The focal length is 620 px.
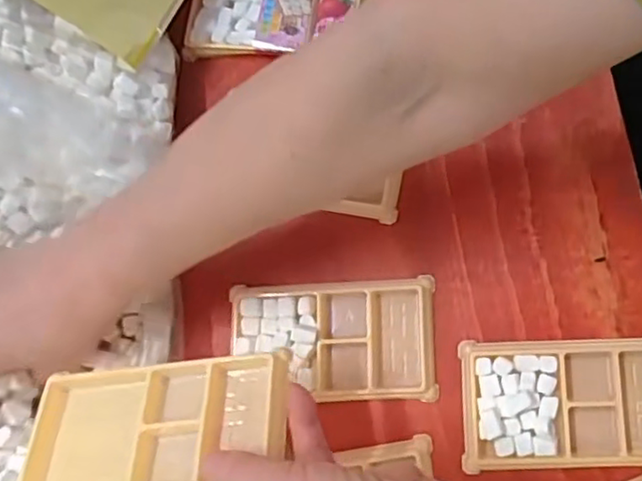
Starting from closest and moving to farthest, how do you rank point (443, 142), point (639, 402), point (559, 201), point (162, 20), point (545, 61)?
point (545, 61), point (443, 142), point (639, 402), point (559, 201), point (162, 20)

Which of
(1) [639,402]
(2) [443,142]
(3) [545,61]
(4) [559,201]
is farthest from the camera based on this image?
(4) [559,201]

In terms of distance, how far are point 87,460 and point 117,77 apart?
0.238 m

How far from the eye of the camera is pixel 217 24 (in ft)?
1.567

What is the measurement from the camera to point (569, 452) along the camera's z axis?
14.31 inches

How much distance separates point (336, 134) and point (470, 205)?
0.494 feet

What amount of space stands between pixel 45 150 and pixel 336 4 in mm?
221

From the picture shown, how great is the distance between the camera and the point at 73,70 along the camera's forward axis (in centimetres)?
43.8

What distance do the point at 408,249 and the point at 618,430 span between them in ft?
0.586

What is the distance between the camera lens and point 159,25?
447 mm

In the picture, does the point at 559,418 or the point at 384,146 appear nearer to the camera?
the point at 384,146

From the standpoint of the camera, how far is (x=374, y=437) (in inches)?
15.90

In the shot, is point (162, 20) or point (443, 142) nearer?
point (443, 142)

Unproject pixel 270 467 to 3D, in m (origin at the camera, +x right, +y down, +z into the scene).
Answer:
(-0.019, 0.102, 0.290)

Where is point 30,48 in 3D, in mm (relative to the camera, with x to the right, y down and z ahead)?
(-179, -124, 442)

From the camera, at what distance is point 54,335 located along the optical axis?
0.402 metres

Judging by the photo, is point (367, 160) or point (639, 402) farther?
point (639, 402)

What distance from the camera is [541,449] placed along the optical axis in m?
0.364

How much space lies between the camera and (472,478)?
1.250ft

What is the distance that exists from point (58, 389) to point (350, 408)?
16.7 cm

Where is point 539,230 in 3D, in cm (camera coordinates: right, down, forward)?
(15.0, -0.7, 39.9)

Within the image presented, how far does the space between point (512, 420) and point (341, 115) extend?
221mm

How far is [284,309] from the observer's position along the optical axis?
1.398 ft
